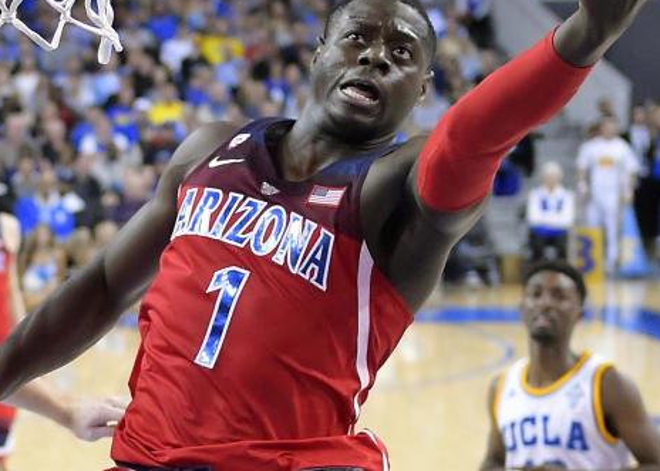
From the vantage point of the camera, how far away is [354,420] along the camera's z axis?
3.15 meters

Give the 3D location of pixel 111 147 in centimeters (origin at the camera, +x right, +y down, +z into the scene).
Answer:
(-218, -88, 1663)

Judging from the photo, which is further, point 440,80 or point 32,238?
point 440,80

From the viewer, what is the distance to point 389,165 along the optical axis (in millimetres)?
3060

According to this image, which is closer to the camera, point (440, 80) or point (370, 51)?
point (370, 51)

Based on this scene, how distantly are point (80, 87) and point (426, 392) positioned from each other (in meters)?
7.61

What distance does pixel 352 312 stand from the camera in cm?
303

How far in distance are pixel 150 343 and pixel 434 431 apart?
726 centimetres

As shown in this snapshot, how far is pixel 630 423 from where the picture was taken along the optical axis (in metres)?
5.15

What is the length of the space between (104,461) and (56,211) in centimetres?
681

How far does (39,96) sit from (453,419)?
8301 millimetres

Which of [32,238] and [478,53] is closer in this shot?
[32,238]

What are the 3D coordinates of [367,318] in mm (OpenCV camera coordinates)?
(68, 150, 3049)

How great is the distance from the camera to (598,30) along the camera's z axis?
2.53 metres

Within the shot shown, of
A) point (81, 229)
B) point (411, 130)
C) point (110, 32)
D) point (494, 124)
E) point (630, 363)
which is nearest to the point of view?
point (494, 124)

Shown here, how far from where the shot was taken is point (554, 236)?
1723 cm

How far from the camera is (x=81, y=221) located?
15.6m

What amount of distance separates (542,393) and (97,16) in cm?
191

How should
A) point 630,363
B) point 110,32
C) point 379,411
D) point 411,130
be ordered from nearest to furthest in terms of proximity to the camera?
point 110,32, point 379,411, point 630,363, point 411,130

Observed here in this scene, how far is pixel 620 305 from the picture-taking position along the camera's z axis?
1630 centimetres

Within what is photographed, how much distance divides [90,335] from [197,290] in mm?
407

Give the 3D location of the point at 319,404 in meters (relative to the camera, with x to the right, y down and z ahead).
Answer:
(-0.02, 0.30, 3.01)

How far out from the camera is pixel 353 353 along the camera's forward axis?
3.05 meters
